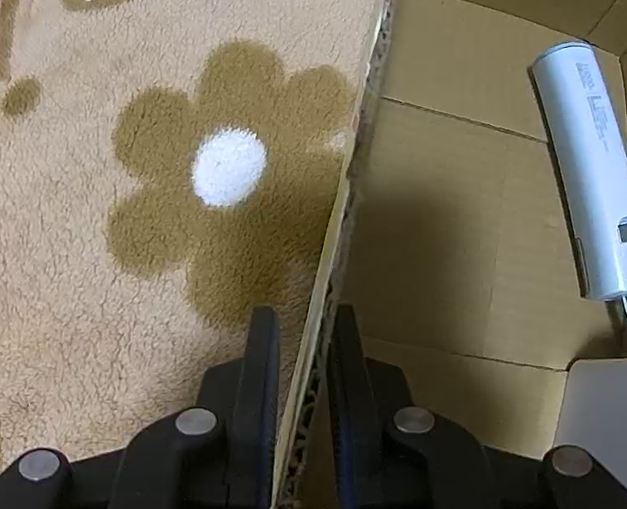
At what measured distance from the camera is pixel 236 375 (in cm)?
9.7

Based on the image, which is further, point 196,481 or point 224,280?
point 224,280

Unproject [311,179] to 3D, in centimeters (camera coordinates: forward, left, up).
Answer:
(20.4, 0.1, 3.0)

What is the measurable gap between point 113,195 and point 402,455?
0.558ft

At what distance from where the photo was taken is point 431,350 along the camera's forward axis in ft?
0.613

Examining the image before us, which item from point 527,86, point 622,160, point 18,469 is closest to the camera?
point 18,469

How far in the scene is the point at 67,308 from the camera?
0.623 ft

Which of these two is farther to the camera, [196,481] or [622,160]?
[622,160]

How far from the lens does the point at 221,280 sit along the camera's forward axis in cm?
19.4

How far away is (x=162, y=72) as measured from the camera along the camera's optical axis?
8.72 inches

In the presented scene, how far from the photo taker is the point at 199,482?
2.92 inches

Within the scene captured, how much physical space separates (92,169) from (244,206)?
7.2cm

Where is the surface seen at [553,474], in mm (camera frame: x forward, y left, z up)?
(68, -37, -35)

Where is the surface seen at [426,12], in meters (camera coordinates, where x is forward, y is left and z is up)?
(0.219, -0.055, 0.113)

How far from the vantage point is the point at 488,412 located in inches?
7.15

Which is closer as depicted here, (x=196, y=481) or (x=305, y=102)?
(x=196, y=481)

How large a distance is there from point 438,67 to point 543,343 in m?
0.127

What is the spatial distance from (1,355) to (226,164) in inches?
5.01

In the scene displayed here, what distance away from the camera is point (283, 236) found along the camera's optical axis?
0.649ft

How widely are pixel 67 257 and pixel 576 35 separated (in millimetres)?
265

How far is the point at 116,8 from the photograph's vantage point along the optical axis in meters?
0.236

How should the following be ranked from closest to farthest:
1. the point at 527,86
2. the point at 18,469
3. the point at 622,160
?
the point at 18,469 → the point at 622,160 → the point at 527,86

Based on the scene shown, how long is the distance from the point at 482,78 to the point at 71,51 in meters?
0.205
